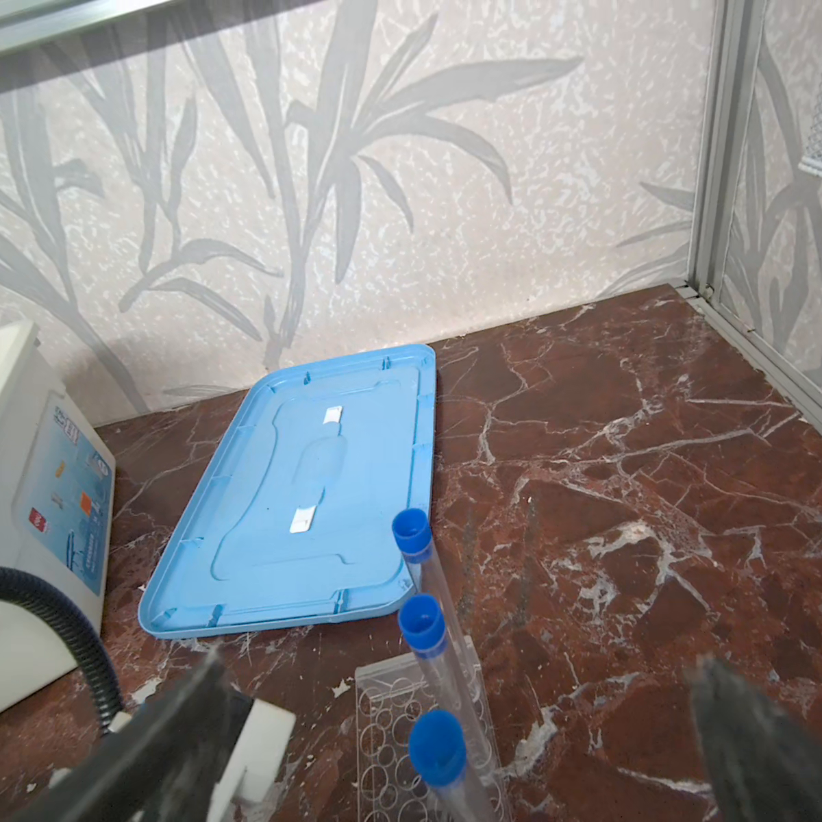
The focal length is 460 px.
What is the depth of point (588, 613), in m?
0.319
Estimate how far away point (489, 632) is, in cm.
32.5
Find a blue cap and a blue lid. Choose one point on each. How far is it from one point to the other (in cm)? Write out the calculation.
Blue cap: at (437, 746), depth ~ 13.5 cm
Blue lid: at (418, 618), depth ~ 17.2 cm
Gap in the image plane ~ 2.1 cm
Depth gap = 17.2 - 13.5 = 3.7 cm
Straight-line distance = sqrt(gap in the image plane**2 + depth gap**2) = sqrt(2.1**2 + 3.7**2) = 4.3 cm
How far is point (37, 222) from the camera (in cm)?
53.2
